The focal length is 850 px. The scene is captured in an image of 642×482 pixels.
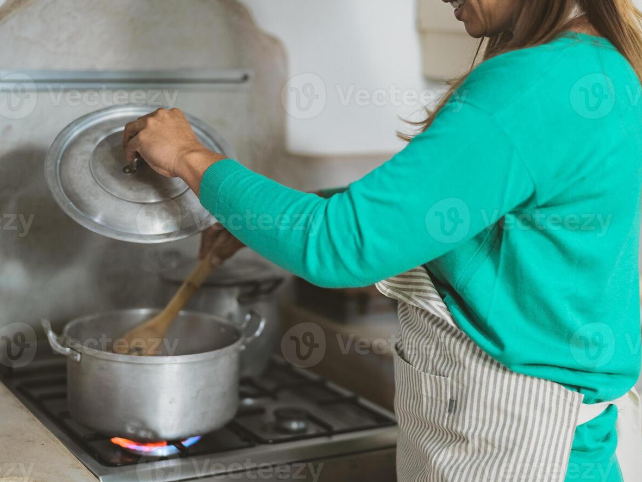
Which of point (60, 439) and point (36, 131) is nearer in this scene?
point (60, 439)

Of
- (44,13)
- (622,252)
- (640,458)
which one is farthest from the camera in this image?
(44,13)

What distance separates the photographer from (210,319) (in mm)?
1293

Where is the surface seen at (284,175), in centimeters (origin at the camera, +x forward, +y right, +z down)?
(163, -7, -12)

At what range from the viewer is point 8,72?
1.37m

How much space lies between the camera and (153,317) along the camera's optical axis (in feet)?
4.30

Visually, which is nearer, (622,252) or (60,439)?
(622,252)

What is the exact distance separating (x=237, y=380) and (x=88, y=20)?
26.4 inches

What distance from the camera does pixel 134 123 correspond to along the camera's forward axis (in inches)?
38.8

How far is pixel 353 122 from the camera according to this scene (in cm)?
170

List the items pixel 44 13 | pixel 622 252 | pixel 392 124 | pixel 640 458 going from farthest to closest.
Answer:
1. pixel 392 124
2. pixel 44 13
3. pixel 640 458
4. pixel 622 252

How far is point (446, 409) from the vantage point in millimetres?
901

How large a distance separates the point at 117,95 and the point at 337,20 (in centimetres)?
46

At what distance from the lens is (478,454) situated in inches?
34.4

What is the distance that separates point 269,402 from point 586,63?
2.63 feet

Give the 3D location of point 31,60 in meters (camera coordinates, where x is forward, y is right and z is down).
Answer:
(1.40, -0.47, -0.29)

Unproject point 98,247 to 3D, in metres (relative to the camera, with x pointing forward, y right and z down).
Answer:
(1.49, -0.39, 0.01)

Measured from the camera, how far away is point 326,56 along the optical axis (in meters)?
1.64

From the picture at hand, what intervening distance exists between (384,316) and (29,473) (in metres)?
0.83

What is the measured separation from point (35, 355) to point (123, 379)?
1.40ft

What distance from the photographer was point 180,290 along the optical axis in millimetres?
1271

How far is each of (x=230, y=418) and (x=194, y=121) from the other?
42 cm

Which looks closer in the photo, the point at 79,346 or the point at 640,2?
the point at 79,346
